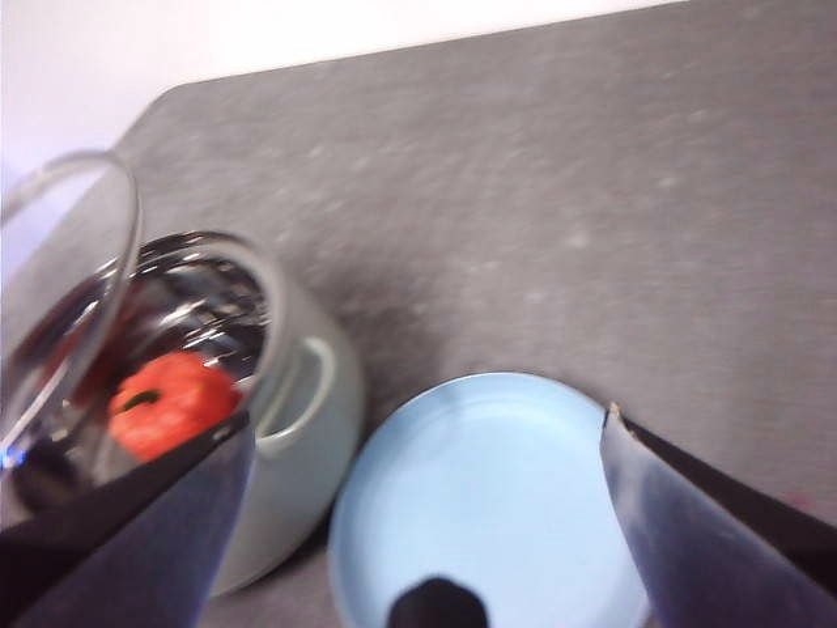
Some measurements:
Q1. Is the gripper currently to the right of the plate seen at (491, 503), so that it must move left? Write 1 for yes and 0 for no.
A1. 0

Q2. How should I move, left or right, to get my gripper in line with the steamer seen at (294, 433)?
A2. Left.

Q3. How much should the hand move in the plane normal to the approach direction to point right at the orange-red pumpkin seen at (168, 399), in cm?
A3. 17.0 centimeters left and 12.1 centimeters down.

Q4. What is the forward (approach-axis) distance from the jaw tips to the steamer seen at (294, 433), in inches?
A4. About 6.3 inches.

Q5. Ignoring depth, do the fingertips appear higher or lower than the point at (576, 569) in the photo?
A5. Higher.

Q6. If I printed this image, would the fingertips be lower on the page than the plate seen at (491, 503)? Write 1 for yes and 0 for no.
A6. 0.

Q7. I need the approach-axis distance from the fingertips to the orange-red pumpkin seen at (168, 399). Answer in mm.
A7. About 225 millimeters.

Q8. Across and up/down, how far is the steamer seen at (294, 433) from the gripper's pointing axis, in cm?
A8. 7.2 centimeters left and 10.5 centimeters down.

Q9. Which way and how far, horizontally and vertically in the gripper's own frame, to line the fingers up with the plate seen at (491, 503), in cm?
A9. 4.0 centimeters right and 17.7 centimeters down.

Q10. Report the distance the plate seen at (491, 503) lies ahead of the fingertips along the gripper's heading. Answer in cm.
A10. About 19.2 centimeters.

